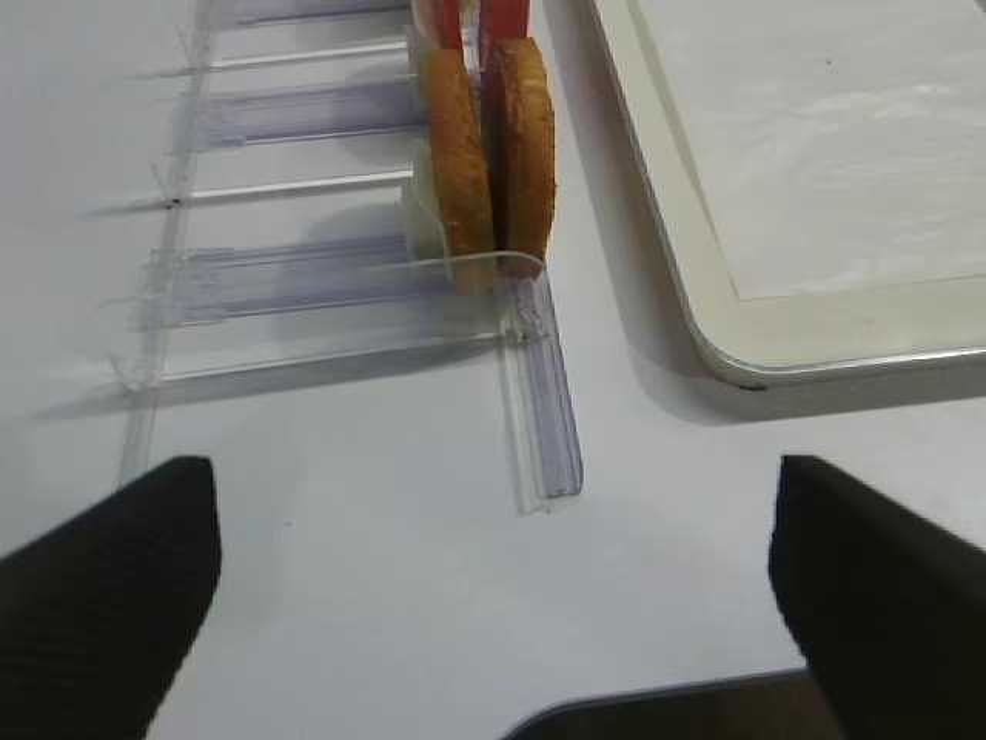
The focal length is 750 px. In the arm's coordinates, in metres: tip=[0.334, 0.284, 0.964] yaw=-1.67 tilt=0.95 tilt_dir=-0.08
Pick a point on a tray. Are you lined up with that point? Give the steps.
Tray: pixel (801, 339)
Going straight down, the gripper lands at: (510, 681)
Gap right in the picture ~ 0.128 m
Gap up in the picture ~ 0.133 m
Picture right, in the arm's axes = (cos(yaw), sin(yaw)) = (cos(-1.67), sin(-1.67)) = (-0.099, -0.995)
Picture up, in the arm's axes = (-sin(yaw), cos(yaw)) = (0.995, -0.099)
Move = gap right * picture right + gap up * picture up = 0.128 * (-0.099, -0.995) + 0.133 * (0.995, -0.099) = (0.120, -0.141) m
New position = tip + move = (0.334, 0.284) + (0.120, -0.141) = (0.454, 0.143) m
Distance to move = sqrt(0.120**2 + (-0.141)**2) = 0.185 m
Lined up (within 0.02 m)? 0.185 >= 0.02, so no
